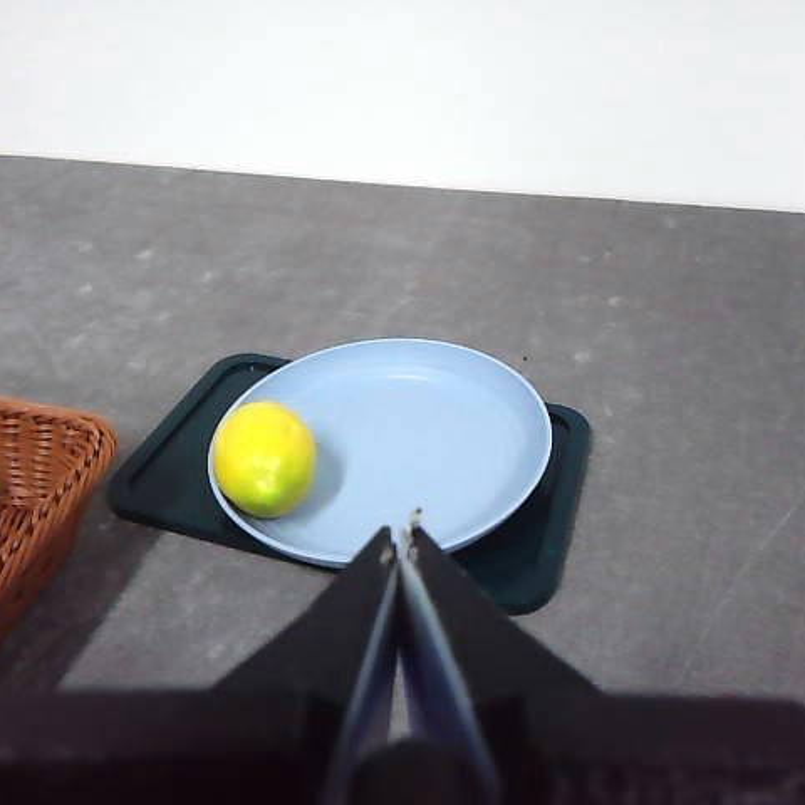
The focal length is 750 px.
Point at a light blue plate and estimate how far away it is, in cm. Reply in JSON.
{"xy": [430, 426], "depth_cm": 47.5}
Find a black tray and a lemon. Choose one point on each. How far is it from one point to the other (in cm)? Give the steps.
Black tray: pixel (158, 490), depth ≈ 45.1 cm
Lemon: pixel (265, 448), depth ≈ 39.6 cm
Offset in the image plane ≈ 7.9 cm
Depth offset = 45.1 - 39.6 = 5.5 cm
Total distance = √(offset in the image plane² + depth offset²) = √(7.9² + 5.5²) = 9.6 cm
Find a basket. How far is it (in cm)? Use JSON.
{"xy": [15, 544], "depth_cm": 34.6}
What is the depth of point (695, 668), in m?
0.35
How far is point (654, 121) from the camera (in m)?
0.70
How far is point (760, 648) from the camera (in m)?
0.36
